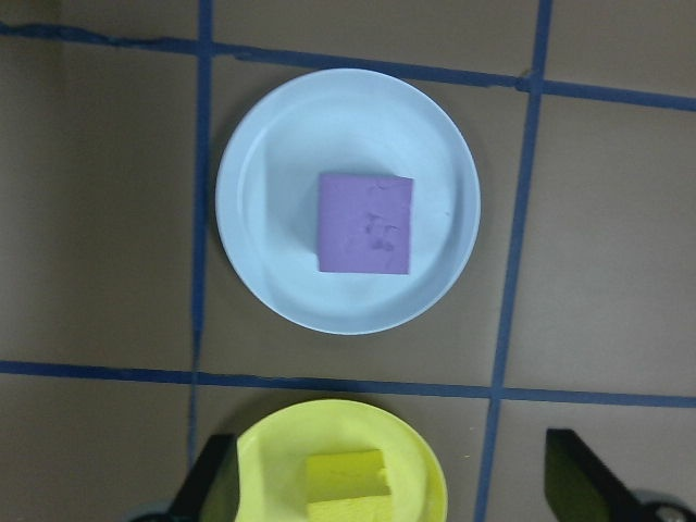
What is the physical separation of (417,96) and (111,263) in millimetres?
261

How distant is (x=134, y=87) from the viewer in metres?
0.362

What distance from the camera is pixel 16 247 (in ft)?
1.227

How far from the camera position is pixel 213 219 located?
38.2 centimetres

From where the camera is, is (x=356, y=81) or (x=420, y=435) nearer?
(x=356, y=81)

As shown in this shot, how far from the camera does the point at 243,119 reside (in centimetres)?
36.7

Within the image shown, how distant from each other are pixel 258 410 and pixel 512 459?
0.732 feet

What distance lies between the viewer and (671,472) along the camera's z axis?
1.475 ft

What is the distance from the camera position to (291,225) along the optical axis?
38.3 centimetres

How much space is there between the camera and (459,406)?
424mm

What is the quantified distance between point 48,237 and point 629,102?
456 millimetres

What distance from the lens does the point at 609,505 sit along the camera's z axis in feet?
0.358

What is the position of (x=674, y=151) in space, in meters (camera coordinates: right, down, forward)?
(0.258, -0.087, 0.401)

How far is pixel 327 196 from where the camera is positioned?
0.349 metres

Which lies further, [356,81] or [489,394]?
[489,394]

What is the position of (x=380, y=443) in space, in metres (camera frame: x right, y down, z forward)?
(0.023, 0.153, 0.420)

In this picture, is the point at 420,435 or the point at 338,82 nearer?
the point at 338,82

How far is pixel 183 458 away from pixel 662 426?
16.29 inches

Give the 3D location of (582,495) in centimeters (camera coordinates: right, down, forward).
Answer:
(5.6, 5.7, 12.2)

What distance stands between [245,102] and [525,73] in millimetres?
211

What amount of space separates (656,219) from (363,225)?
0.247 metres
